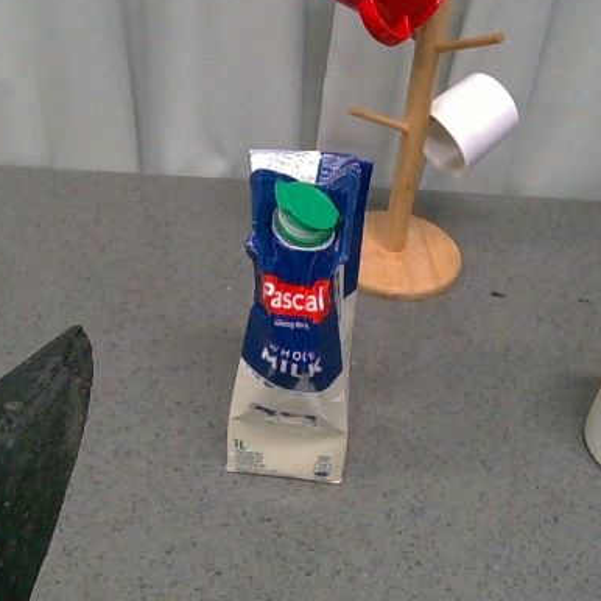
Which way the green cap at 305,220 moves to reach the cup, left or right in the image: right.
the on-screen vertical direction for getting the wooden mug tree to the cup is up
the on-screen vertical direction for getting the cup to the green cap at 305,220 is down
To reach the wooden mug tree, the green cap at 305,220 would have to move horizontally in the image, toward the right.
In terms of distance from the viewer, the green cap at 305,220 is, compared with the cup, closer.
